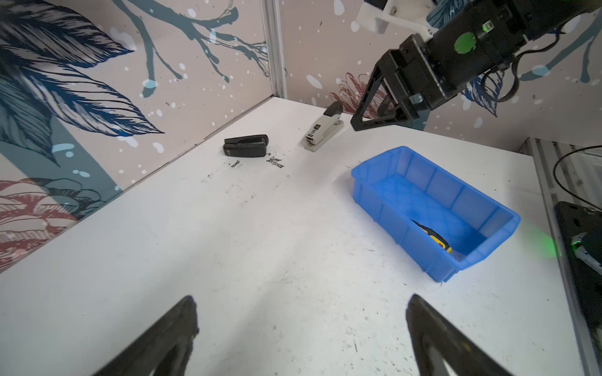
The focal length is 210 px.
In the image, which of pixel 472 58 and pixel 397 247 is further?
pixel 397 247

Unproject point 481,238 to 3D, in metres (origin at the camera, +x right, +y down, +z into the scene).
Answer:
(0.276, 0.078, 0.320)

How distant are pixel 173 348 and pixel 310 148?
45.2cm

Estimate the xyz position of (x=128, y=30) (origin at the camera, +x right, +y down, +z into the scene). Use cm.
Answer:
(-33.3, -27.8, 40.9)

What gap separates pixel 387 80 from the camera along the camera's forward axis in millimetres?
209

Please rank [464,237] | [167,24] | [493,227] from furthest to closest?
1. [167,24]
2. [464,237]
3. [493,227]

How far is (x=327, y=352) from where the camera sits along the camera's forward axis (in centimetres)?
23.7

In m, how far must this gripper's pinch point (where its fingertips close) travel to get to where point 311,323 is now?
0.197

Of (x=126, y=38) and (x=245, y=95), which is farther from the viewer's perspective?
(x=245, y=95)

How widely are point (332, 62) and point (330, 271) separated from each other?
0.575 metres

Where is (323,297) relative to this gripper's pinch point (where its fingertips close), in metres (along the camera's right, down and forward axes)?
(0.032, 0.089, 0.183)

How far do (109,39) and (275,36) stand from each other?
1.451 feet

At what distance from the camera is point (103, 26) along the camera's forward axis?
38.0cm

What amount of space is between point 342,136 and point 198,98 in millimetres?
396

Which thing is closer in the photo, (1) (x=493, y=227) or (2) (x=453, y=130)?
(1) (x=493, y=227)

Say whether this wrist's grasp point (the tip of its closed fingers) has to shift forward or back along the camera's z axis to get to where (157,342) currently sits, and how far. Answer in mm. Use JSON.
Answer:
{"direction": "back", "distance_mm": 24}

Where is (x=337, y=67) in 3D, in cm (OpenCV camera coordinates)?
(11.4, -32.9, 64.3)

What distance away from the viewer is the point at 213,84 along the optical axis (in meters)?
0.591

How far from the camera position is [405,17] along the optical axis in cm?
22.5

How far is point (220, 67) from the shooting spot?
0.593m

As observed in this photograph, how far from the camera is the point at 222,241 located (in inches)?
13.58

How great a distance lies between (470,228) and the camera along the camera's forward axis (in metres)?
0.332

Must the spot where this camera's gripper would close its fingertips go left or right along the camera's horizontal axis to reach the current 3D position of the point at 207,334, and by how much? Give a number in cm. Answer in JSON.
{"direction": "left", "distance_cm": 11.0}

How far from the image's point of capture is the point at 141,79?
45.0 centimetres

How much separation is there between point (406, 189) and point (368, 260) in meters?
0.164

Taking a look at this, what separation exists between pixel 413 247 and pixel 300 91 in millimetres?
633

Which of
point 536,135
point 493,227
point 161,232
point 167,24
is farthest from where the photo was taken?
point 536,135
